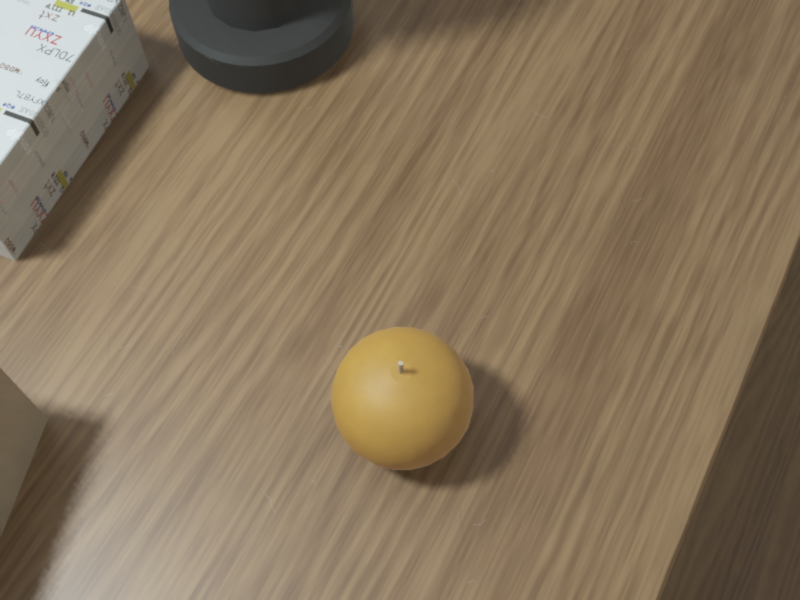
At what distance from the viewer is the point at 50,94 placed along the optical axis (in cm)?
58.5

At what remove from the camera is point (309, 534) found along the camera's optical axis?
1.732ft

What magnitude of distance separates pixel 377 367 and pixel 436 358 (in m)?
0.030

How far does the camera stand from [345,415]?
0.503m

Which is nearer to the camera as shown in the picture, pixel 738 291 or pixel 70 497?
pixel 70 497

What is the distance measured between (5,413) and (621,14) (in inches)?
18.58

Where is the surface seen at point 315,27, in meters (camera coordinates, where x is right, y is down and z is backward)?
(-0.054, -0.176, -0.646)

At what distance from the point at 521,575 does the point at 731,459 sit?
3.226 ft

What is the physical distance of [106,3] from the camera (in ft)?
2.023

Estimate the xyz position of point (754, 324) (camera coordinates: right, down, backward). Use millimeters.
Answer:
(205, 14, -579)

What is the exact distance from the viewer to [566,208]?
618 millimetres

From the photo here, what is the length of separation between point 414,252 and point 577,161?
0.402 feet

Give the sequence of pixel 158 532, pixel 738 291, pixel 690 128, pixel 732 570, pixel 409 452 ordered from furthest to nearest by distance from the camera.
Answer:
pixel 732 570
pixel 690 128
pixel 738 291
pixel 158 532
pixel 409 452

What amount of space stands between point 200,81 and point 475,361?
0.273 meters

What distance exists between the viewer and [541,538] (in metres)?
0.524

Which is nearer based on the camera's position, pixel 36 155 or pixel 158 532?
pixel 158 532

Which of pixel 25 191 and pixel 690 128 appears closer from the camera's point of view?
pixel 25 191

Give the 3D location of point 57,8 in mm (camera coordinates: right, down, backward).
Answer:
(-211, -179, -616)

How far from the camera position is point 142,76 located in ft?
2.211

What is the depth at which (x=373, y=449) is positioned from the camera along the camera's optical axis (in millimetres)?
500

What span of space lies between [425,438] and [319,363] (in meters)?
0.104

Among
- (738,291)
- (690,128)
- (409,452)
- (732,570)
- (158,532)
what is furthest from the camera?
(732,570)

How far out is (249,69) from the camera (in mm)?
640
